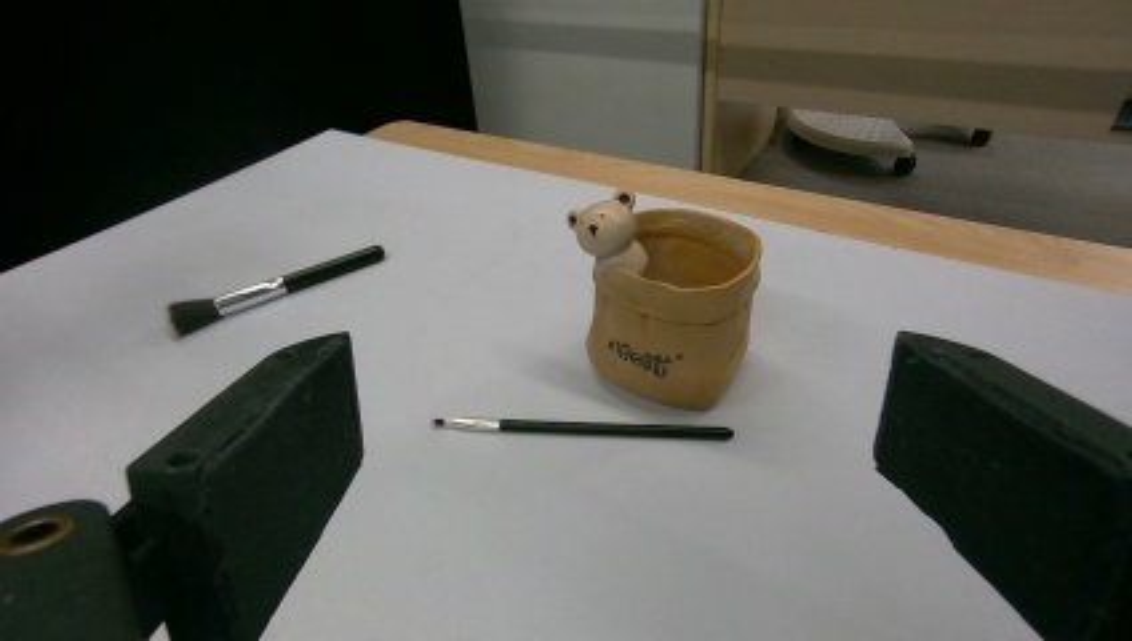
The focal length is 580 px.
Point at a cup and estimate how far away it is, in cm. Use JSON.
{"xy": [676, 321], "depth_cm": 25.6}
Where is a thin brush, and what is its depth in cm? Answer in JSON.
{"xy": [588, 431], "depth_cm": 28.6}
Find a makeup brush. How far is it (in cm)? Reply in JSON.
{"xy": [268, 289], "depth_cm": 40.3}
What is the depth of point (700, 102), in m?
1.499
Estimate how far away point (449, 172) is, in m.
0.552
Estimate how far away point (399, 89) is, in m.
1.510
